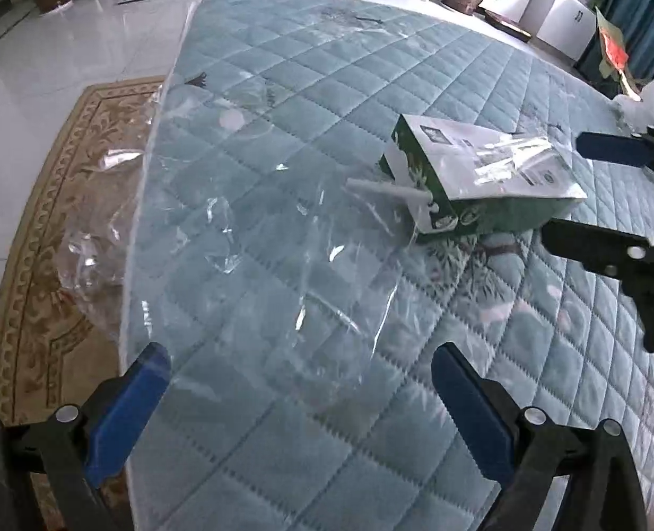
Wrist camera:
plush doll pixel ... Plush doll not visible.
